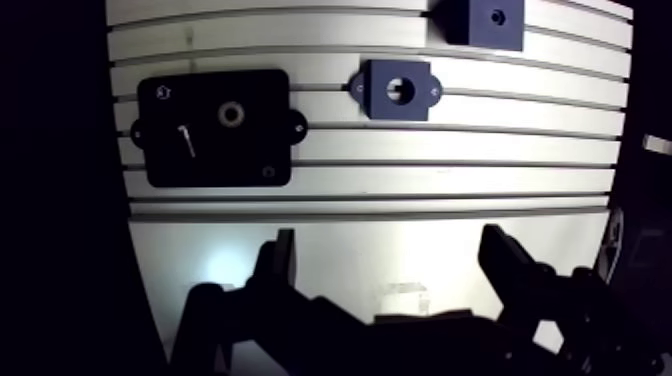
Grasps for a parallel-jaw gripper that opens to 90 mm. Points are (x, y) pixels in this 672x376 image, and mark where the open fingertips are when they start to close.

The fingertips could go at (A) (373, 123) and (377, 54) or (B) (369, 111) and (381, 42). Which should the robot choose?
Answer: A

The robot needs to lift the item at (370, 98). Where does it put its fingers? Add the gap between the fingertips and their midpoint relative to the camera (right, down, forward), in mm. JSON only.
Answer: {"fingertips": [[396, 123], [398, 54]], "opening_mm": 90, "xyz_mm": [96, -130, 468]}

